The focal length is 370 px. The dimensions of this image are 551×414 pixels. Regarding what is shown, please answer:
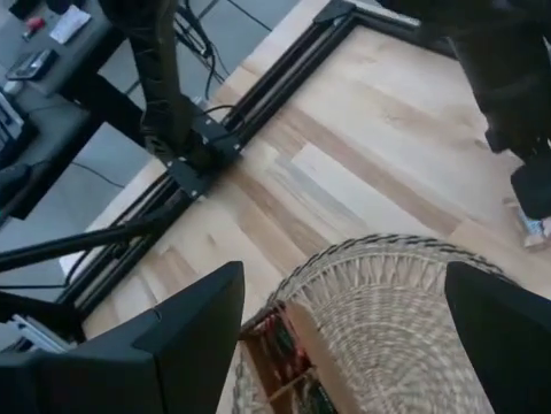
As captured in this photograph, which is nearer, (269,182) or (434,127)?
(434,127)

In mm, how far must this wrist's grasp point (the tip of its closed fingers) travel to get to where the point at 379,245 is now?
372

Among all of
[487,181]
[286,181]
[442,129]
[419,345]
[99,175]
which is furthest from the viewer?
[99,175]

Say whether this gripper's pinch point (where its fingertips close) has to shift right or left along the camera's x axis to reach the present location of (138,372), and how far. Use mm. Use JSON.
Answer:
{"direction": "left", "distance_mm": 41}

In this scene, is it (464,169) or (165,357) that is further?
(464,169)

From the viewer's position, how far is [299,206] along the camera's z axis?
553 millimetres

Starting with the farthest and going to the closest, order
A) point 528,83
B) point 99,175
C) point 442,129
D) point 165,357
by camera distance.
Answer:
point 99,175
point 442,129
point 528,83
point 165,357

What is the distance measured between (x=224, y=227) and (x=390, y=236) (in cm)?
27.2

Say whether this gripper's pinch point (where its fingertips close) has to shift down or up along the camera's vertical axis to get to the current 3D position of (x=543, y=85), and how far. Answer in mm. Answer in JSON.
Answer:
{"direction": "up", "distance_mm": 108}

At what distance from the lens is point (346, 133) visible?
0.567m

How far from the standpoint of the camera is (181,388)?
69mm

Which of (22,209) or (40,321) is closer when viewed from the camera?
(40,321)

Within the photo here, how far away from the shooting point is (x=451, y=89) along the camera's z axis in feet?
1.663

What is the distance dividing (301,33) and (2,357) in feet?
2.442

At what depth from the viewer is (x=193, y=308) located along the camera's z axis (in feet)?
0.251

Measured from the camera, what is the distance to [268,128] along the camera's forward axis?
0.658 metres

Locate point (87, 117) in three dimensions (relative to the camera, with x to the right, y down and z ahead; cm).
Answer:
(-42.7, -20.4, 89.1)

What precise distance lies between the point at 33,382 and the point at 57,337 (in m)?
0.689

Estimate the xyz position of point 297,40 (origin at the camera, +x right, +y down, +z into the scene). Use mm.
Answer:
(43, -310, 692)

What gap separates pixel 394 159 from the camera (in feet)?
1.662

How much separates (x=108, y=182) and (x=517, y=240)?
2.245 meters

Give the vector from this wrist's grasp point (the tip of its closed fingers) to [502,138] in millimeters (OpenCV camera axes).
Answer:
(168, -77, 185)

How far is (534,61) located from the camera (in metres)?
0.242

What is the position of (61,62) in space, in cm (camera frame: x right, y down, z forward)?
(-46.5, -31.5, 85.4)

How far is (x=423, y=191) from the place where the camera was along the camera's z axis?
46.5cm

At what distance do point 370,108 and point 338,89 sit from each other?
3.13 inches

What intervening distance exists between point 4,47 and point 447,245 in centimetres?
123.1
